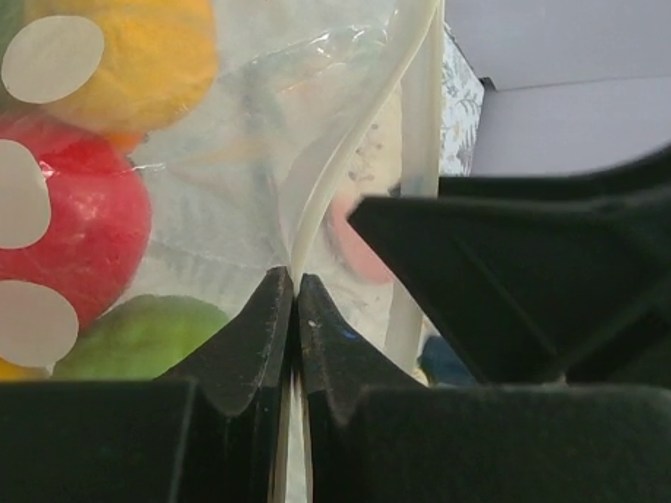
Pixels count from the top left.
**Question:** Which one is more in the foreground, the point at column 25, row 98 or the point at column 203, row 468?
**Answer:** the point at column 203, row 468

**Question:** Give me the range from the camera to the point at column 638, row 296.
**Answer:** 15.8 cm

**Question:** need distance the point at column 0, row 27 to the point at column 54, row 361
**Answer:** 11.0 cm

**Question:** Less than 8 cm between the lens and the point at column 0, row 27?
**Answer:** no

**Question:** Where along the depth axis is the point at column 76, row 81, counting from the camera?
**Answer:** 17.1 cm

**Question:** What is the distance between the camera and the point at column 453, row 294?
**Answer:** 18.6 cm

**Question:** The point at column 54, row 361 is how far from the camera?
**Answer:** 18.2 cm

